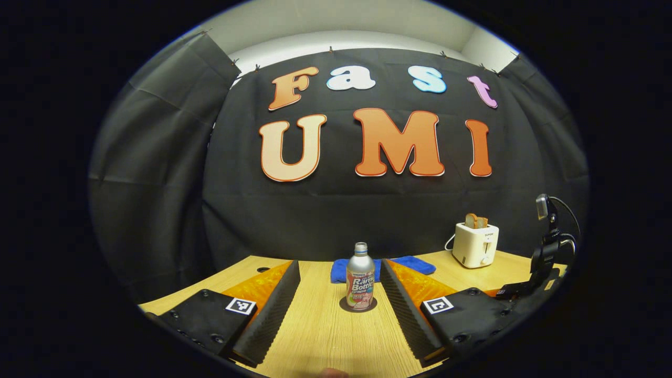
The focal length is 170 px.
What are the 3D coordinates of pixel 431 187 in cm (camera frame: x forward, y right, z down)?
(52.7, 34.0, -1.7)

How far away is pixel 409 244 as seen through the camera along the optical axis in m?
0.552

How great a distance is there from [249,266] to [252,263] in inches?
1.38

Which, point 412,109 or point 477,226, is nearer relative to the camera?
point 477,226

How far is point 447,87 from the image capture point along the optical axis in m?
0.513

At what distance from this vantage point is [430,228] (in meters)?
0.540

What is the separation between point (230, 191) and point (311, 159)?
360mm

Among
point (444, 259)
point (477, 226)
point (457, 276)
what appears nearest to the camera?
point (457, 276)

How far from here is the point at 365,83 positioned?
58.7 cm

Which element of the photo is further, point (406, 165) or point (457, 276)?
point (406, 165)

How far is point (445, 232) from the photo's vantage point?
539mm

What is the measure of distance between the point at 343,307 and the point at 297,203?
1.319ft

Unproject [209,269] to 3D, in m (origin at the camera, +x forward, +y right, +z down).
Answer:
(0.509, -0.558, 0.390)

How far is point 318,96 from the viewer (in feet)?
2.000

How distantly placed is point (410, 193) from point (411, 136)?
0.758ft

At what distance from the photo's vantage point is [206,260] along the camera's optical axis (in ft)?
1.674

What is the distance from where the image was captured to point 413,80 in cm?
54.5

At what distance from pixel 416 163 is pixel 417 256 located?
397 mm

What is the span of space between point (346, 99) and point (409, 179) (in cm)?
43.7

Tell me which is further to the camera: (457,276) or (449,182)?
(449,182)

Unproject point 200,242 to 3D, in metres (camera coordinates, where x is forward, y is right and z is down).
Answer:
(0.509, -0.570, 0.242)

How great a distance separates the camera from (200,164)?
22.03 inches

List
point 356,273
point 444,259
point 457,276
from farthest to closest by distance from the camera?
point 444,259 → point 457,276 → point 356,273
